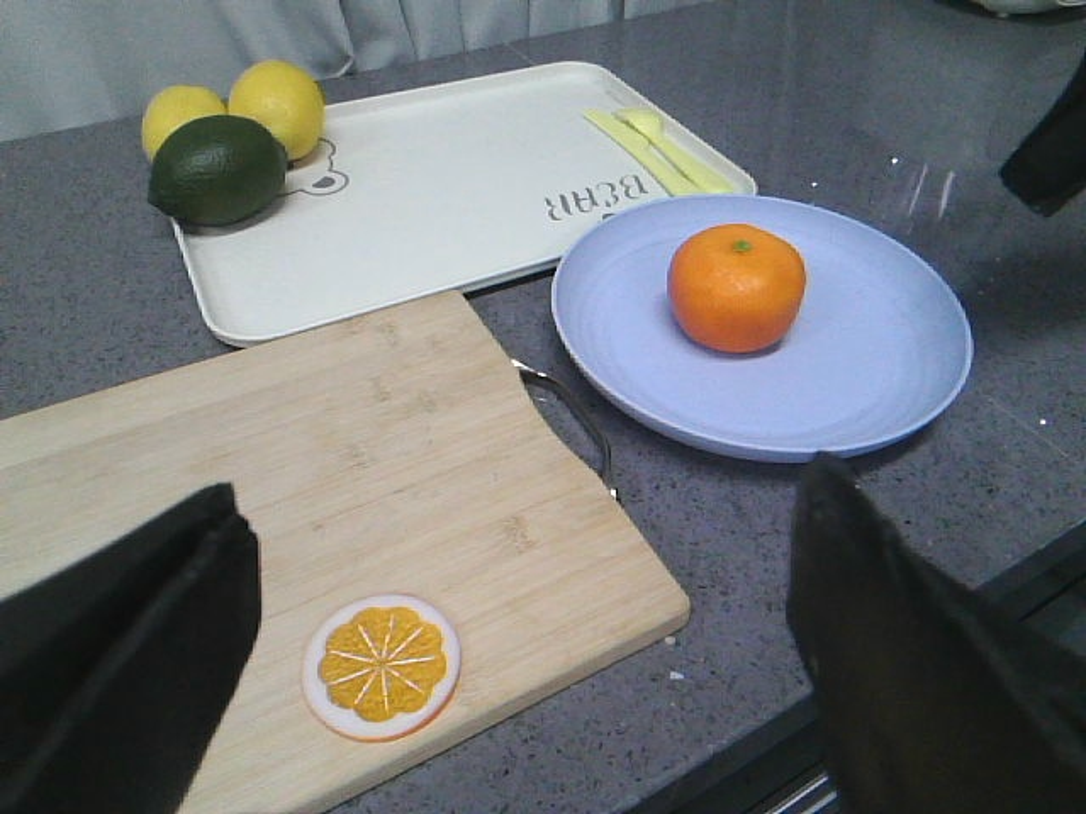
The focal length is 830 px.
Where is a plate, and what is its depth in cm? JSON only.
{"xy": [873, 360], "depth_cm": 46.4}
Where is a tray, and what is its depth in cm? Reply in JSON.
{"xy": [462, 185], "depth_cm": 60.6}
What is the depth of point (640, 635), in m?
0.332
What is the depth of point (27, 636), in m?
0.067
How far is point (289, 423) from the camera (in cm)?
41.1
